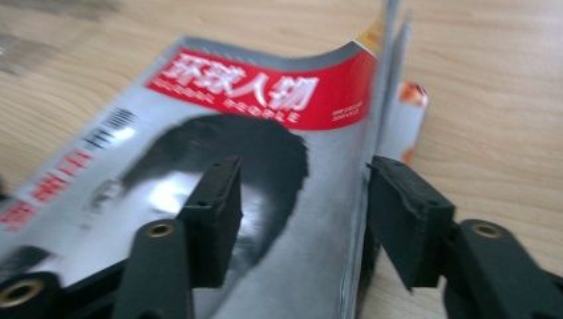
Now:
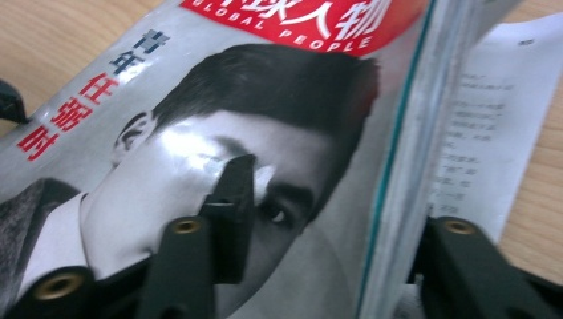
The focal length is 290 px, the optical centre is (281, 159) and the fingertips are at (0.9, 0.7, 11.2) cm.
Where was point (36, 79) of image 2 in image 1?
[19, 159]
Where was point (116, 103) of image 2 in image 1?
[88, 173]
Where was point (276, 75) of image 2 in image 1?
[223, 137]
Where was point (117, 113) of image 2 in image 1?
[89, 182]
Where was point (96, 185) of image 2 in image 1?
[68, 247]
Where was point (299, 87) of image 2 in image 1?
[242, 148]
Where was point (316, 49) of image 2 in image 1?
[256, 116]
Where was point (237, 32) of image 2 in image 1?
[191, 105]
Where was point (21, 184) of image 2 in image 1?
[2, 252]
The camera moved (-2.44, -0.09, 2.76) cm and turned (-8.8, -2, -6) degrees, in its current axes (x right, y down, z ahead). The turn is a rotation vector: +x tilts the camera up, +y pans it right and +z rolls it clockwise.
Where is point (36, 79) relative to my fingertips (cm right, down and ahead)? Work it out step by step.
In image 1: (19, 159)
Lens distortion: small
Corrected for the turn = (19, 159) rotated by (8.8, 2, 6) degrees = (36, 88)
Shift in y = 88 − 79 = 9 px, too small to triangulate
Depth by eye ≈ 17.0 cm
Right of the camera ≈ -14.5 cm
Down from the camera ≈ -4.8 cm
Offset = (right, down, depth) − fingertips = (-14.5, -4.8, 17.0) − (0.9, 0.7, 11.2) = (-15.4, -5.5, 5.8) cm
Is that point where the fingertips would close? no
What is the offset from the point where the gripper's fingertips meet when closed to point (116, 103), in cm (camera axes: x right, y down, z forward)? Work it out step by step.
In image 1: (88, 173)
Lens distortion: small
Corrected for the turn = (88, 173) rotated by (8.8, 2, 6) degrees = (102, 109)
Shift in x = 102 − 116 = -14 px
Pixels from centre = 102 − 281 = -179 px
Depth = (focal length × move right − pixels from centre × move ahead) ÷ shift = (290 × (-2.44) − (-179) × 2.76) ÷ (-14) = (-707.6 − (-494.04)) ÷ (-14) = -213.56 ÷ (-14) = 15.3 cm
Right of the camera = (x − centre x) × depth ÷ focal length = (116 − 281) × 15.3 ÷ 290 = -8.7 cm
Down from the camera = (y − centre y) × depth ÷ focal length = (103 − 159) × 15.3 ÷ 290 = -3.0 cm
Offset = (right, down, depth) − fingertips = (-8.7, -3.0, 15.3) − (0.9, 0.7, 11.2) = (-9.6, -3.7, 4.1) cm
Is that point where the fingertips would close? no
